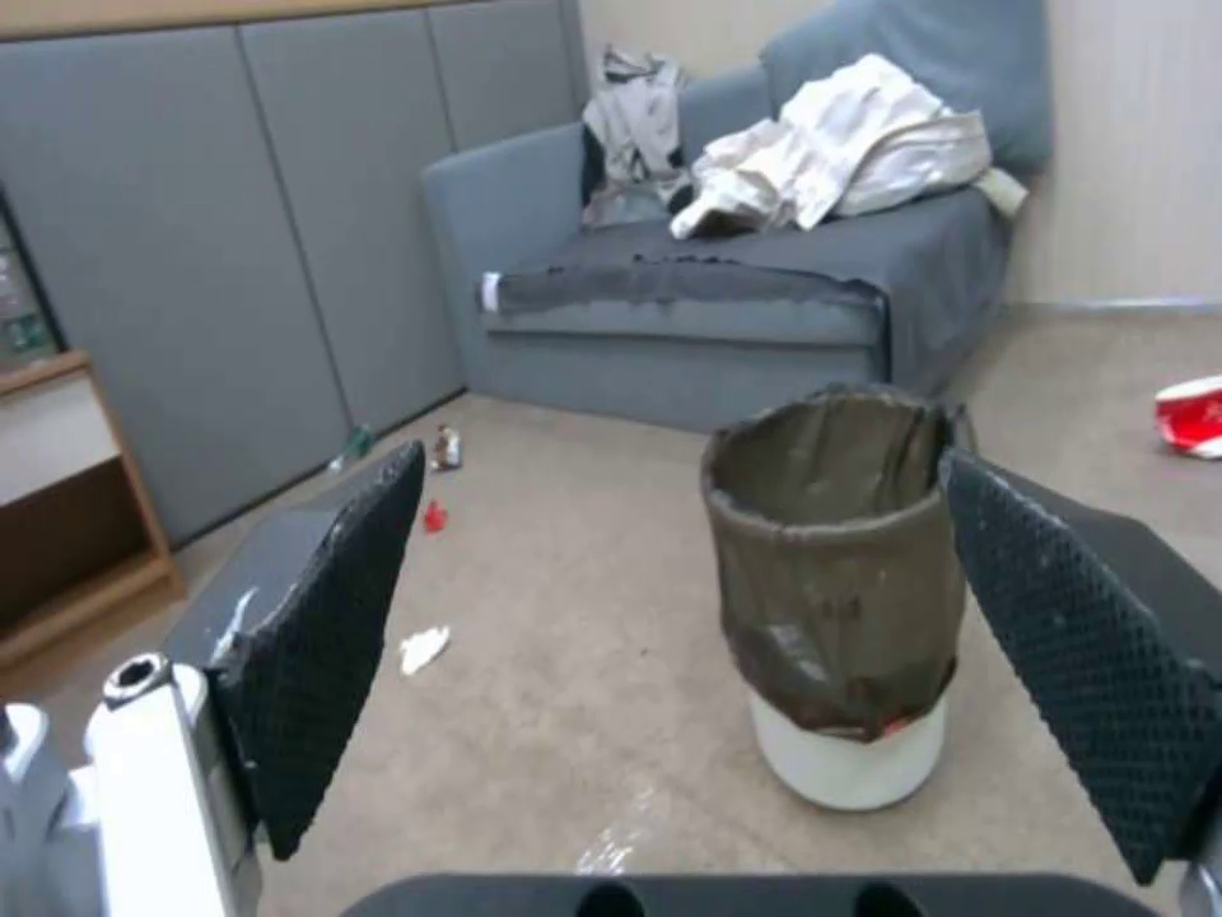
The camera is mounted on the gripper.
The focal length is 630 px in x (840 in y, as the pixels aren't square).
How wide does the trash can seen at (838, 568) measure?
Maybe 21.6 cm.

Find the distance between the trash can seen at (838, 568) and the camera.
51.7 cm, roughly.

